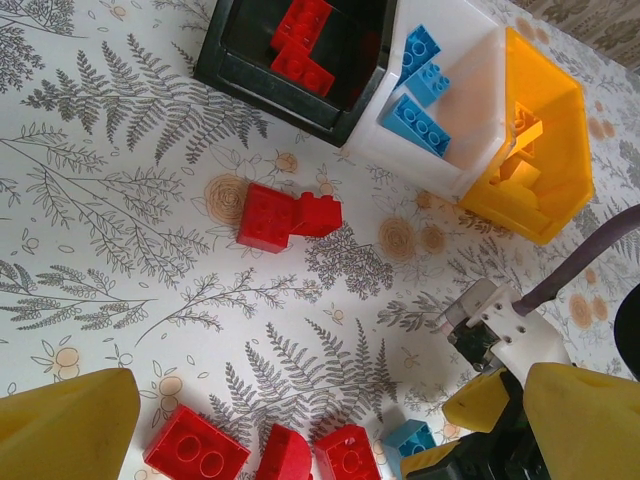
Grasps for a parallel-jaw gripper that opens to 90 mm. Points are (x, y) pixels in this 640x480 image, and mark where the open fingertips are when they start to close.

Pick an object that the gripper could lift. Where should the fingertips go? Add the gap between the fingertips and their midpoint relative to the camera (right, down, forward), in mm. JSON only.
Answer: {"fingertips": [[279, 268], [292, 186]], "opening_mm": 66, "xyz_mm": [-27, -11, 288]}

